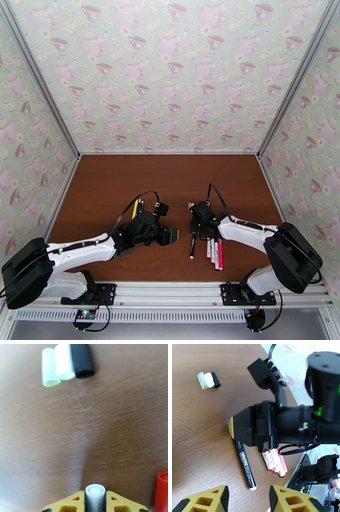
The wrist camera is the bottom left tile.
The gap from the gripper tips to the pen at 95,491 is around 0.6 inches.
